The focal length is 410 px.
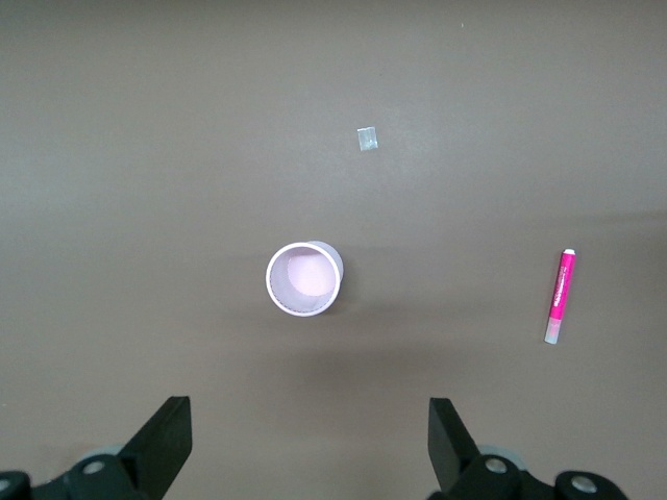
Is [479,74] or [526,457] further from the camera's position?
[526,457]

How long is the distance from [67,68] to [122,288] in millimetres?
325

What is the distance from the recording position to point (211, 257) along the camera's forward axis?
1.926 feet

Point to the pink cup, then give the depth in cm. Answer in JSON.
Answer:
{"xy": [303, 279], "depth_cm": 57.6}

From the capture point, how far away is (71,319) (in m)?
0.616

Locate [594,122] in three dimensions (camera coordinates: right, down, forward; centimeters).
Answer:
(33.8, -17.4, 52.5)

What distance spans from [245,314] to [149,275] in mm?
155

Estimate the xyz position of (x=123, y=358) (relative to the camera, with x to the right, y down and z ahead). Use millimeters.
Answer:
(-328, 160, 616)

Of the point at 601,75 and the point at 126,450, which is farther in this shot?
the point at 601,75

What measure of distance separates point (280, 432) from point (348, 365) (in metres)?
0.150

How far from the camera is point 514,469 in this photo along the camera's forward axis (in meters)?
0.103

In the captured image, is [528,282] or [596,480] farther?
[528,282]

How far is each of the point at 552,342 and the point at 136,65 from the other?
704mm

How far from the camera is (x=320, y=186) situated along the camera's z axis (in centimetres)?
56.4

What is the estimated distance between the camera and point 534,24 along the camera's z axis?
0.518 metres

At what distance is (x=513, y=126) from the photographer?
0.534 meters

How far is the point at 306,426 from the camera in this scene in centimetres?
60.4

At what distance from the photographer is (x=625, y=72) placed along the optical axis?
51.6cm
